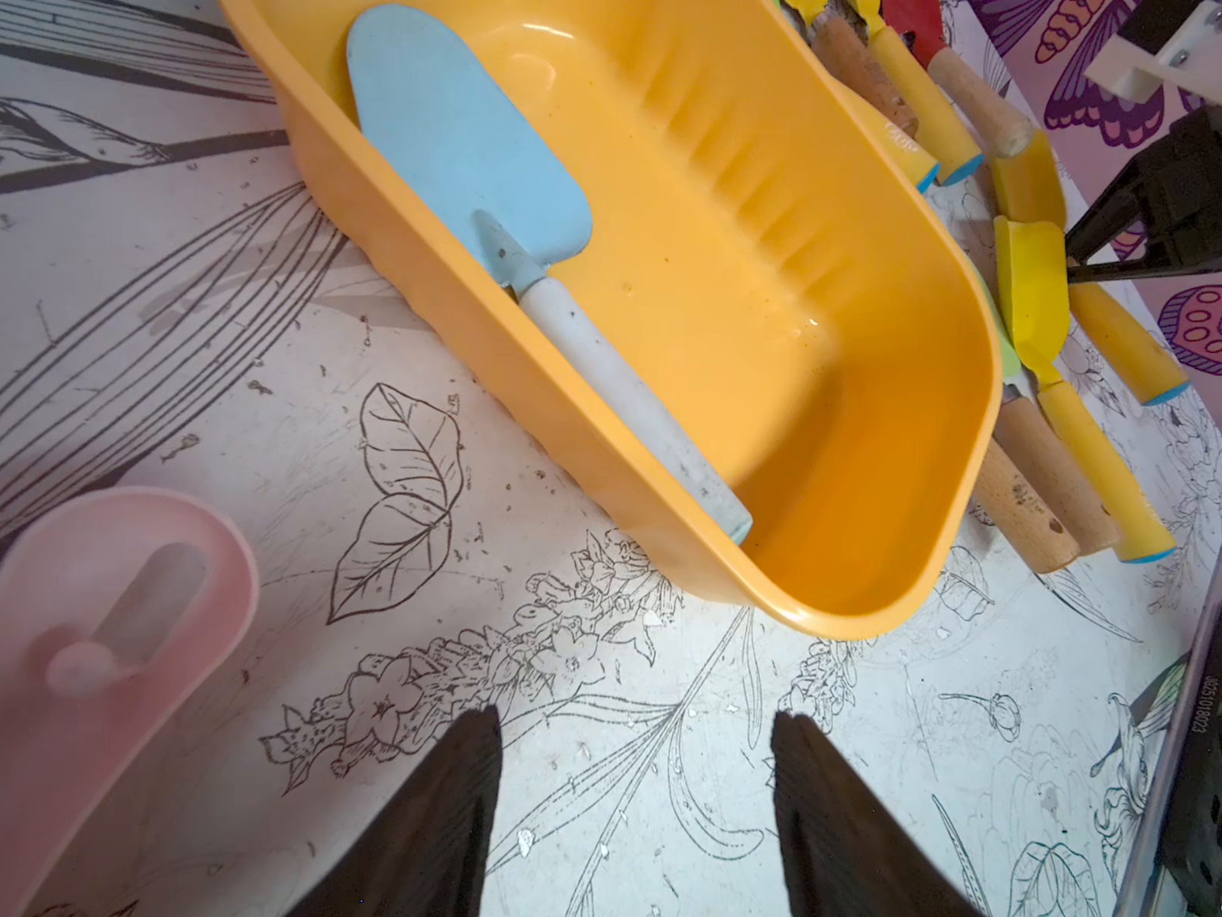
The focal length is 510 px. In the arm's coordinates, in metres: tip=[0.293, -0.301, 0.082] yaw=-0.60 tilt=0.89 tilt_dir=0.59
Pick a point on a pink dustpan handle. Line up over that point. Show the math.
Pink dustpan handle: at (45, 714)
Spot straight below the gripper: (540, 703)
Error right in the image ~ -0.099 m
Error up in the image ~ 0.005 m (as if seen from straight overhead; perspective puts the point's pixel below the landing spot)
Image right, in the arm's axes = (cos(yaw), sin(yaw)) = (cos(-0.60), sin(-0.60)) = (0.825, -0.565)
Image up, in the arm's axes = (-sin(yaw), cos(yaw)) = (0.565, 0.825)
Move = error right * image right + error up * image up = -0.099 * (0.825, -0.565) + 0.005 * (0.565, 0.825) = (-0.079, 0.060) m
Goal = tip + move = (0.293, -0.301) + (-0.079, 0.060) = (0.214, -0.241) m
Distance to move = sqrt((-0.079)**2 + 0.060**2) = 0.099 m
Lined up before the move (within 0.02 m)? 0.099 >= 0.02, so no
